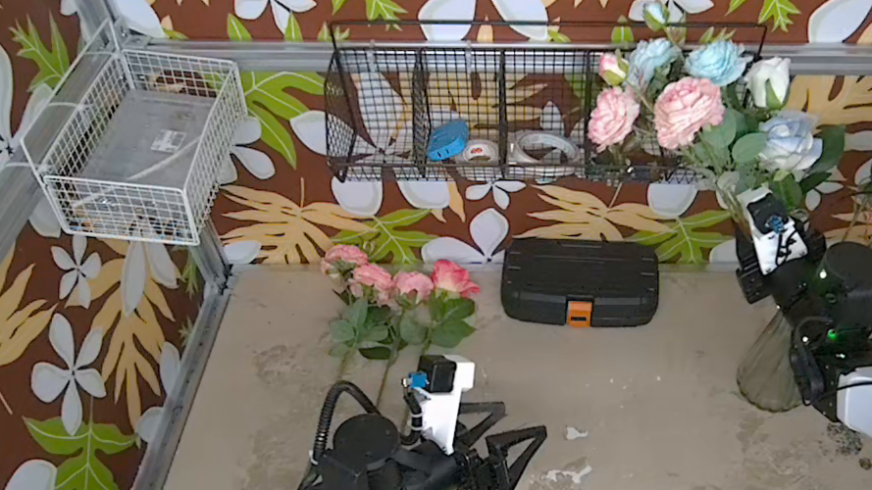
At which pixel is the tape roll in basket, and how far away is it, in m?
(540, 144), 1.001 m
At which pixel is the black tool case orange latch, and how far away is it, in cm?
(579, 283), 115.0 cm
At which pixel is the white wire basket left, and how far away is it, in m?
(136, 147), 0.865 m
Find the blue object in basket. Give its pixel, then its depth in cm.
(448, 138), 97.7 cm
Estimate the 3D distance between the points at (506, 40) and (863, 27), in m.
0.467
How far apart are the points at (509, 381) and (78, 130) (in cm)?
63.3
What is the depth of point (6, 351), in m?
0.759
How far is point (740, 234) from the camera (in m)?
0.842
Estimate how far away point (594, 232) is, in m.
1.228
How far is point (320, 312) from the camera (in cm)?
116.0
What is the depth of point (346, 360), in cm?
108.8
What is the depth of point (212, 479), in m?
0.981
